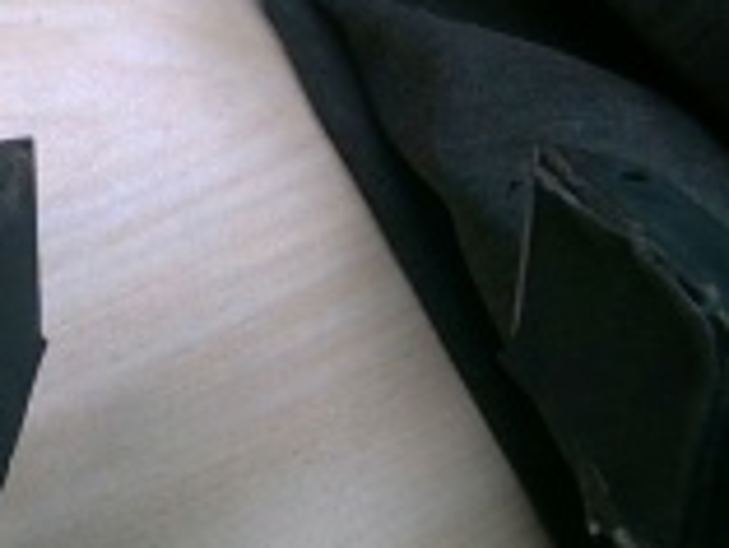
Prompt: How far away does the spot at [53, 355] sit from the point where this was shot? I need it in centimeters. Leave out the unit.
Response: 12.6

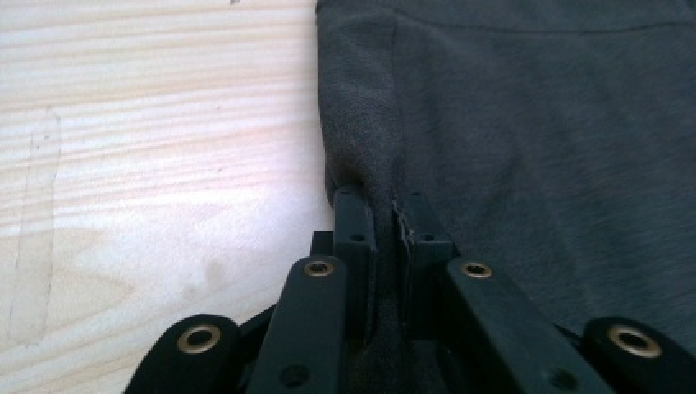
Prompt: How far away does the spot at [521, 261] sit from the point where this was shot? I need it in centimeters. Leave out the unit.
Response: 10.9

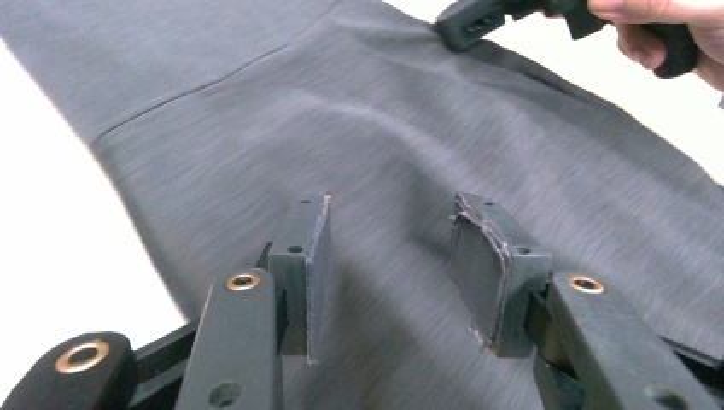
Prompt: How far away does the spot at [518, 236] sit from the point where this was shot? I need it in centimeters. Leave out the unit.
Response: 8.3

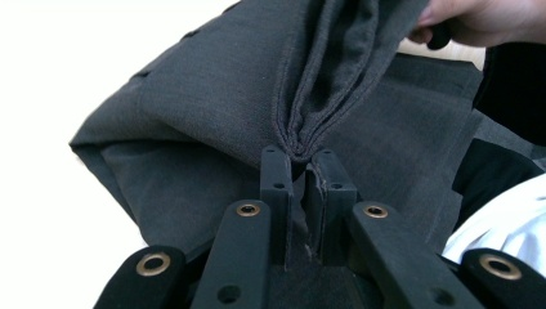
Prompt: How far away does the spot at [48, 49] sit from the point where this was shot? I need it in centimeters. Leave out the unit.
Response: 26.0

